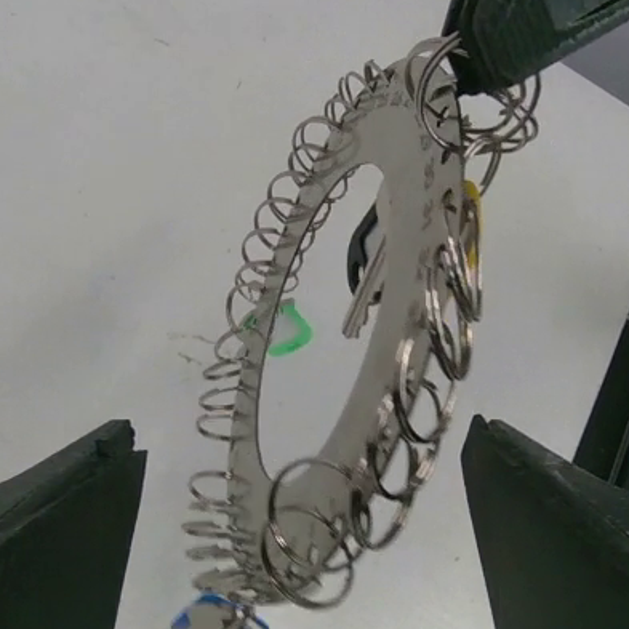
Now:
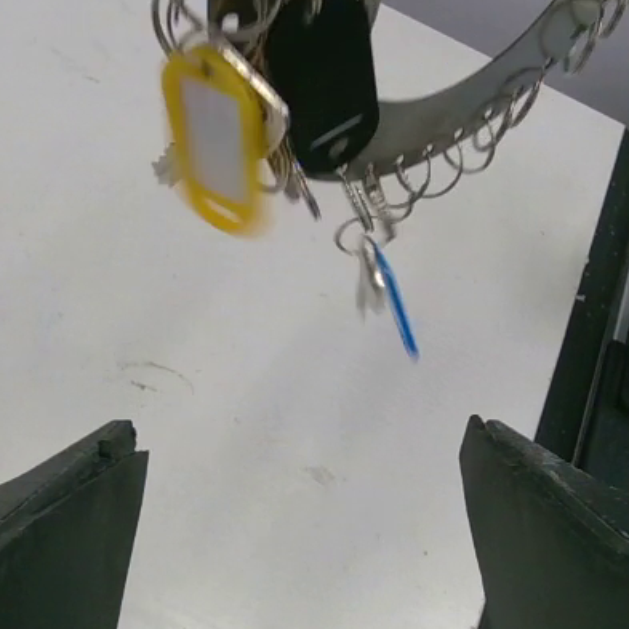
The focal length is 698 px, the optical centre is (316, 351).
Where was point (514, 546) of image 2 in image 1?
on the gripper
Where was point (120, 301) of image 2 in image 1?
[172, 272]
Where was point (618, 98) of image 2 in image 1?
out of view
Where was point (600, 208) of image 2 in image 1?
out of view
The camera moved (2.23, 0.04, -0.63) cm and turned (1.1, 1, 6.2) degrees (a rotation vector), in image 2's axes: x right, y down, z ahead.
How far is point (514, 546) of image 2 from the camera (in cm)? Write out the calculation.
In image 1: it moves with the camera, so can't triangulate
Depth by eye ≈ 11.2 cm
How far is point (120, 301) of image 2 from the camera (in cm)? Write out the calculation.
In image 1: (172, 272)
Lens distortion: small
Corrected for the turn = (172, 272) rotated by (-1.1, -1, -6.2) degrees = (153, 302)
Parallax in x = 153 − 120 = 33 px
Pixels from centre = 153 − 316 = -163 px
Depth = (focal length × move right − pixels from centre × move ahead) / parallax = (698 × 2.23 − (-163) × (-0.63)) / 33 = (1556.54 − 102.69) / 33 = 1453.85 / 33 = 44.1 cm
